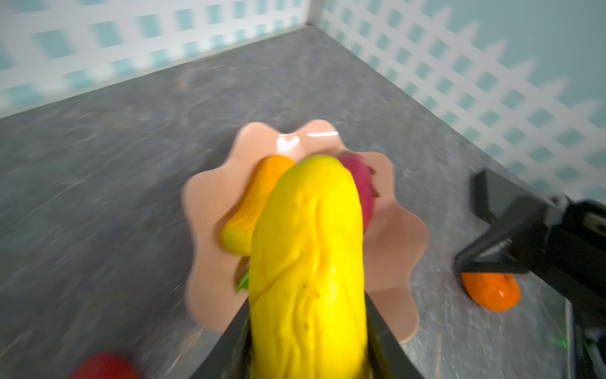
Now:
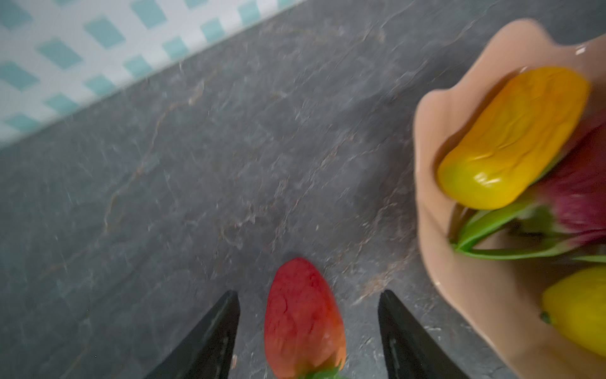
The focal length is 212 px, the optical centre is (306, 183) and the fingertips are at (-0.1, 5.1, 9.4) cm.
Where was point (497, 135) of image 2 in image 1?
[251, 203]
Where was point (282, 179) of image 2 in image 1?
[74, 274]
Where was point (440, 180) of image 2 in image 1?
[224, 243]
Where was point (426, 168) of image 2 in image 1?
[207, 235]
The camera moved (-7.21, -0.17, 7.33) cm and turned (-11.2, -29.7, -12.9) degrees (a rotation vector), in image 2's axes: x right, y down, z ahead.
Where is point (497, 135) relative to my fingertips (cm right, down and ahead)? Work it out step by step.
Same point in image 1: (251, 203)
Lens distortion: small
Without the rotation = (251, 203) rotated by (11.2, 29.7, 12.9) degrees = (365, 161)
Disparity in x = 365 - 497 = -132 px
Pixels from centre = 365 - 306 = 59 px
Depth = (focal length × move right - pixels from centre × move ahead) / disparity = (212 × (-7.21) - 59 × 7.33) / (-132) = (-1528.52 - 432.47) / (-132) = -1960.99 / (-132) = 14.9 cm
Right of the camera ≈ 13.5 cm
Down from the camera ≈ -3.2 cm
From the fingertips = (right, down, depth) - fingertips = (13.5, -3.2, 14.9) - (-0.1, 5.1, 9.4) = (13.6, -8.3, 5.5) cm
Would closing now pinch that exact spot? no
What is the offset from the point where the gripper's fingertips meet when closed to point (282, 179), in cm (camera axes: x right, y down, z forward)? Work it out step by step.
Same point in image 1: (74, 274)
Lens distortion: small
Without the rotation = (74, 274) rotated by (11.2, 29.7, 12.9) degrees = (236, 183)
Disparity in x = 236 - 282 = -46 px
Pixels from centre = 236 - 306 = -70 px
Depth = (focal length × move right - pixels from centre × move ahead) / disparity = (212 × (-7.21) - (-70) × 7.33) / (-46) = (-1528.52 - (-513.1)) / (-46) = -1015.42 / (-46) = 22.1 cm
Right of the camera = (x - centre x) × depth / focal length = (282 - 306) × 22.1 / 212 = -2.5 cm
Down from the camera = (y - centre y) × depth / focal length = (179 - 183) × 22.1 / 212 = -0.4 cm
From the fingertips = (right, down, depth) - fingertips = (-2.5, -0.4, 22.1) - (-0.1, 5.1, 9.4) = (-2.4, -5.5, 12.7) cm
Would closing now pinch that exact spot? no
